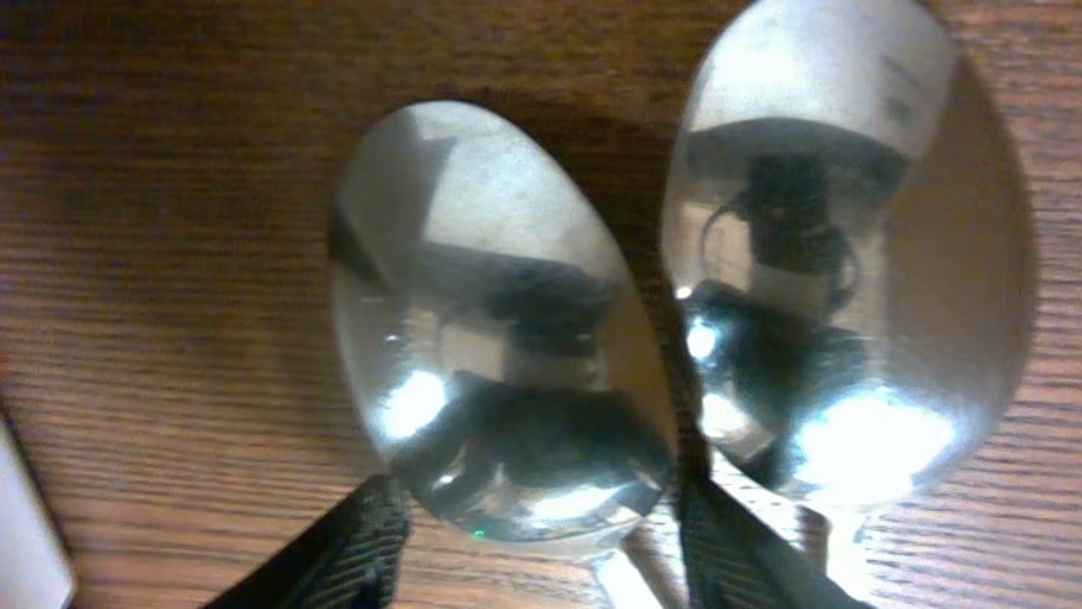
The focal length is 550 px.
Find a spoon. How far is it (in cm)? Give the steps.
Location: (847, 251)
Endpoints: (678, 298), (1032, 298)
Span in pixels = 1032 - 678 = 354 px
Actual span ~ 4.3 cm
Depth = focal length * actual span / span in pixels = 550 * 4.3 / 354 = 6.7 cm
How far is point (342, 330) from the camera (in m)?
0.08
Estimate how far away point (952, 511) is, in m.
0.09
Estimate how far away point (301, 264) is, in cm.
8.0
